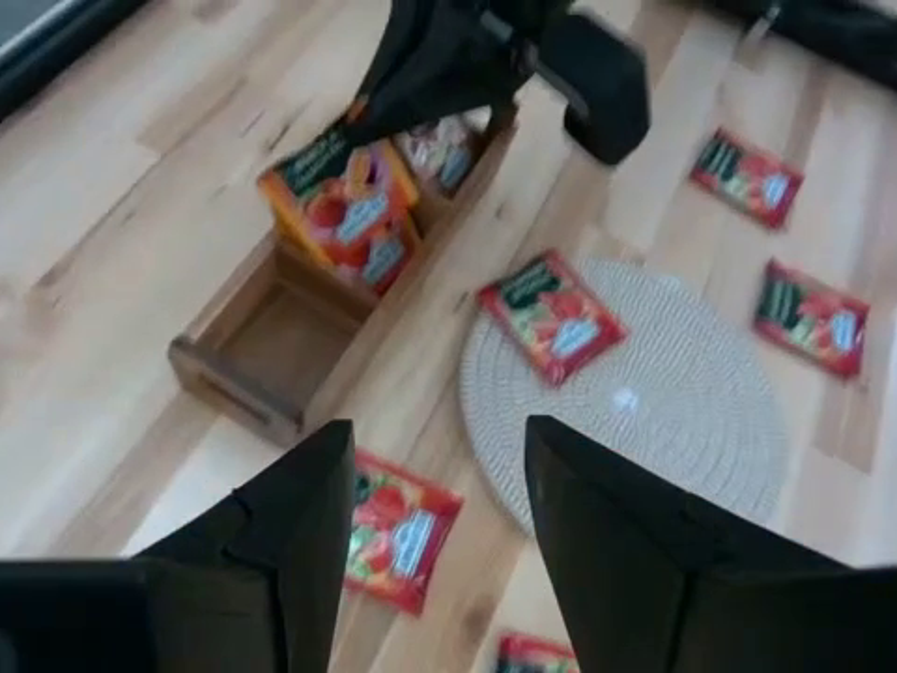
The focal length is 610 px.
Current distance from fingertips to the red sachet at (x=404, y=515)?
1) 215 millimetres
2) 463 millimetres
1
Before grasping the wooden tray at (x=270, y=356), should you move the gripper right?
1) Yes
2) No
2
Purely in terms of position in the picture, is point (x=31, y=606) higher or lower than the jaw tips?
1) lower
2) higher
1
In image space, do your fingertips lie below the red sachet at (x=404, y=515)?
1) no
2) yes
1
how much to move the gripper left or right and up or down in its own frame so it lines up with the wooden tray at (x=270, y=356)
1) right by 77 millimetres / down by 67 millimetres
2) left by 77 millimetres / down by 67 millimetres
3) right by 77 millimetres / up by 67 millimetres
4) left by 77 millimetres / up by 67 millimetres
2
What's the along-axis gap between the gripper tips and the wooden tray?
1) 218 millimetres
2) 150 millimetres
1
